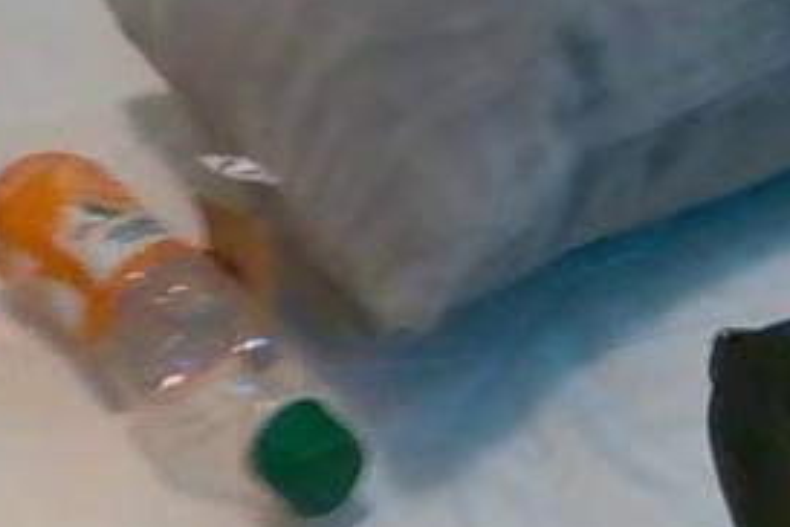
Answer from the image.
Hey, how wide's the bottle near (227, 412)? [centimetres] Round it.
Just about 6 centimetres.
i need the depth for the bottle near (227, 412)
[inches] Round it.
Roughly 15 inches from the viewpoint.
